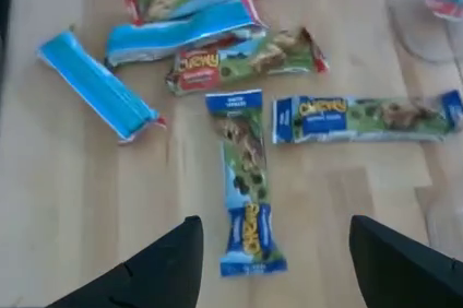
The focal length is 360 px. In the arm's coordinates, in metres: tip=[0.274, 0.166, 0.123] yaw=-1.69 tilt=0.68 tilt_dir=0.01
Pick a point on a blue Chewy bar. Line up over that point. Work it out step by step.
Blue Chewy bar: at (123, 110)
Spot straight below the gripper: (288, 262)
Offset right in the image ≈ -0.114 m
Offset up in the image ≈ 0.104 m
Image right, in the arm's axes = (cos(yaw), sin(yaw)) = (cos(-1.69), sin(-1.69)) = (-0.119, -0.993)
Image up, in the arm's axes = (-sin(yaw), cos(yaw)) = (0.993, -0.119)
Move = offset right × image right + offset up × image up = -0.114 × (-0.119, -0.993) + 0.104 × (0.993, -0.119) = (0.117, 0.101) m
Target = tip + move = (0.274, 0.166) + (0.117, 0.101) = (0.391, 0.267) m
Length of the move = √(0.117² + 0.101²) = 0.155 m
Already lined up (within 0.02 m)? 0.155 ≥ 0.02, so no
